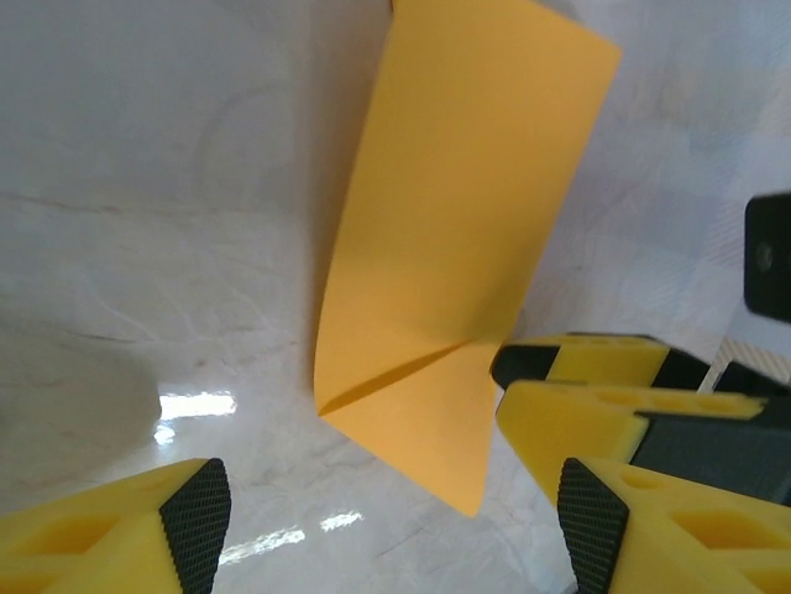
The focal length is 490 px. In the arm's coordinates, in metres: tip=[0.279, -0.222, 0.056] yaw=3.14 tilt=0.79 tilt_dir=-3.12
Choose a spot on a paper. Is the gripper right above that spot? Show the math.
Paper: pixel (490, 92)
Spot straight below the gripper: (276, 397)
Offset right in the image ~ 0.070 m
Offset up in the image ~ 0.066 m
Image right, in the arm's axes = (cos(yaw), sin(yaw)) = (cos(3.14), sin(3.14)) = (-1.000, 0.002)
Image up, in the arm's axes = (-sin(yaw), cos(yaw)) = (-0.002, -1.000)
Move = offset right * image right + offset up * image up = 0.070 * (-1.000, 0.002) + 0.066 * (-0.002, -1.000) = (-0.070, -0.066) m
Goal = tip + move = (0.279, -0.222) + (-0.070, -0.066) = (0.209, -0.288) m
Distance to move = sqrt((-0.070)**2 + (-0.066)**2) = 0.096 m
Lined up (within 0.02 m)? 0.096 >= 0.02, so no
